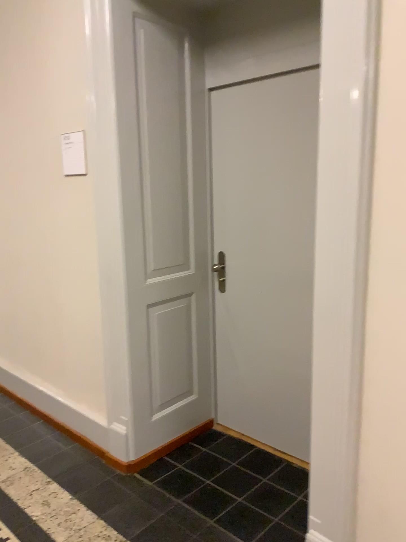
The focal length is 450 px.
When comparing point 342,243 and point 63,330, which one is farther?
point 63,330

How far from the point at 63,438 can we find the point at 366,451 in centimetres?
187

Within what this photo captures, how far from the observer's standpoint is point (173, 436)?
2.57 metres

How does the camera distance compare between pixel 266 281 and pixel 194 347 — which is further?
pixel 194 347

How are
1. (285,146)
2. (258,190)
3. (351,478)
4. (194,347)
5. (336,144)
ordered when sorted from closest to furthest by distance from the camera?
(336,144) → (351,478) → (285,146) → (258,190) → (194,347)

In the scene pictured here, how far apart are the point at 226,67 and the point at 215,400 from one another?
192 cm

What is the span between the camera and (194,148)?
8.07 ft

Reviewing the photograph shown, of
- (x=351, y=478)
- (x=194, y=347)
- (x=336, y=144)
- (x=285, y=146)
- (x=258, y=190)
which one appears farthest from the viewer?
(x=194, y=347)

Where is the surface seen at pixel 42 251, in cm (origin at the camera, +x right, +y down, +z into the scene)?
(-97, -8, 272)

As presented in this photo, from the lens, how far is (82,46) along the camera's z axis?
217cm

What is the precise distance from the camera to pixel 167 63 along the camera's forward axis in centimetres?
227

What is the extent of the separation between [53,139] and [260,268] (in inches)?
52.6

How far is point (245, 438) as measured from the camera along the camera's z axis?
2.62 metres

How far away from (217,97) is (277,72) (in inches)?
15.4

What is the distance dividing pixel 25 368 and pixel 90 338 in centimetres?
98

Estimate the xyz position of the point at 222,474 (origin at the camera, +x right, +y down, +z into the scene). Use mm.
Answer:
(101, 1063, 2283)

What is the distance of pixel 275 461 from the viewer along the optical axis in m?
2.38

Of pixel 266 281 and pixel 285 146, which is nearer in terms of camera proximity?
pixel 285 146

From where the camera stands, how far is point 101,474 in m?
2.29

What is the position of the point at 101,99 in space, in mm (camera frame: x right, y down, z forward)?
(-472, -775, 2104)

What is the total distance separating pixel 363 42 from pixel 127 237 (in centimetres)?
131

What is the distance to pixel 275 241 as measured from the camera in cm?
233

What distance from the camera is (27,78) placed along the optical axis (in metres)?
2.58
